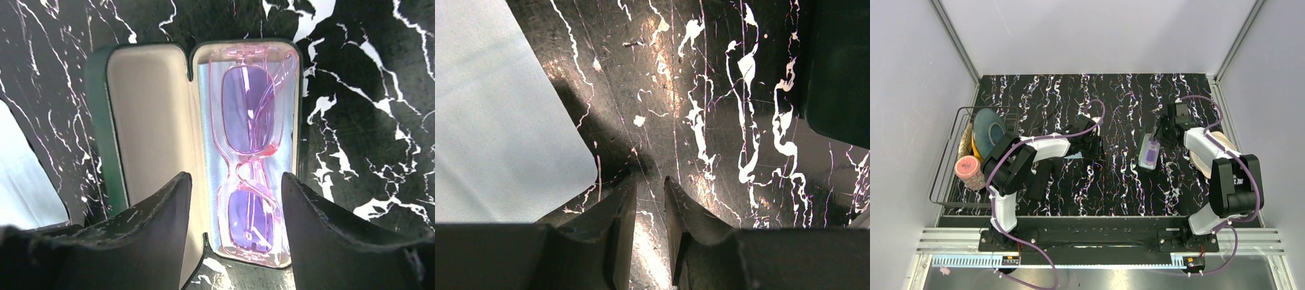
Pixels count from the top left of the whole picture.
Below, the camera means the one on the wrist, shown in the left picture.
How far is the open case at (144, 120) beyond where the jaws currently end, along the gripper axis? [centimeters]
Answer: Close to 2.9 centimeters.
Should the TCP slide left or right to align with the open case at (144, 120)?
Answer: I'd say left.
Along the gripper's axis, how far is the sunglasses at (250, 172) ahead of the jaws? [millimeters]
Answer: 33 millimeters more.
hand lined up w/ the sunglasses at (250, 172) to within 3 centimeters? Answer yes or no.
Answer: No
